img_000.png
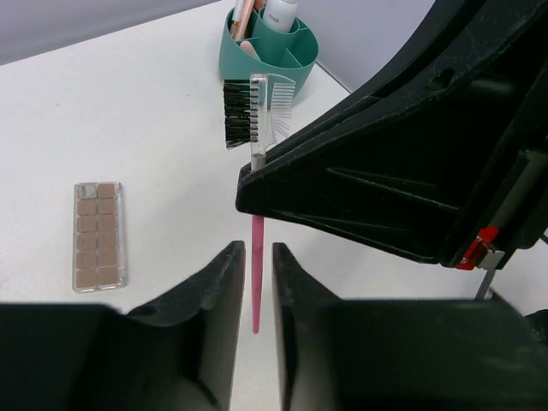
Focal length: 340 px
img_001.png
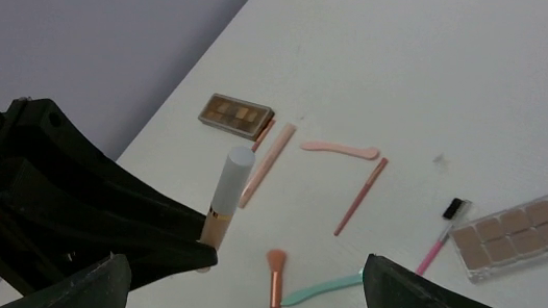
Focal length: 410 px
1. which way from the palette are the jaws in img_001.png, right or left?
Left
